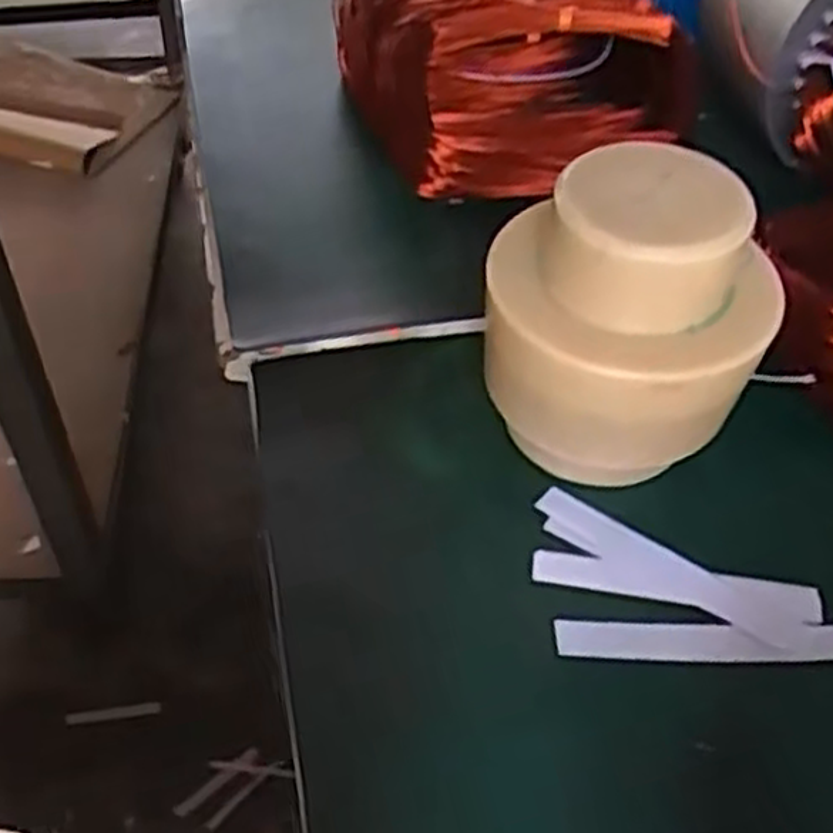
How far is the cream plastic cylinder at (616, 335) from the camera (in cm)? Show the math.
Edges: (633, 142), (633, 485)
Physical span ≈ 13.7 cm
Apparent span = 485 - 142 = 343 px
Focal length ≈ 1010 px
Depth = focal length × physical span / apparent span = 1010 × 13.7 / 343 = 40.3 cm
